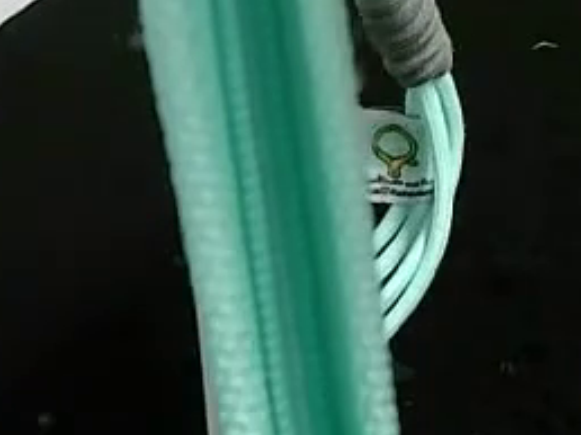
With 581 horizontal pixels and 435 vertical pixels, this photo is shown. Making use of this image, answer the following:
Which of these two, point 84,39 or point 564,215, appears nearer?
point 564,215

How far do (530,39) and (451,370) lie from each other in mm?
110

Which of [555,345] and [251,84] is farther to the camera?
[555,345]

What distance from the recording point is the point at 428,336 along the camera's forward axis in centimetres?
26.5

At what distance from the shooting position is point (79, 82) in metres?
0.368

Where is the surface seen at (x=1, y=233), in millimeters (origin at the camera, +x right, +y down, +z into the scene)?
(-95, 5, 339)

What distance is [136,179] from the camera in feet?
1.093

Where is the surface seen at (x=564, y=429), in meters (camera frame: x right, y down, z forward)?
(0.065, 0.050, 0.240)

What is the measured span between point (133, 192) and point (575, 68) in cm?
14.0

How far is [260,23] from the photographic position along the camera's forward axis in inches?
4.58

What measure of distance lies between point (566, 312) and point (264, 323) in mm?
160

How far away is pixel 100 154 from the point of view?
34.5cm

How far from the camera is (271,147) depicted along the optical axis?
116mm

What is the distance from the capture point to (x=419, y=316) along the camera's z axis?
270mm

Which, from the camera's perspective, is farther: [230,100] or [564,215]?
[564,215]

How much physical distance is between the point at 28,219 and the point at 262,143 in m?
0.237

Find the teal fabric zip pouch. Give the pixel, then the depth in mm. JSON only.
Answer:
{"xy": [284, 251], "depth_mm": 116}

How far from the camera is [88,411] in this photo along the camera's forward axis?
28.8 centimetres
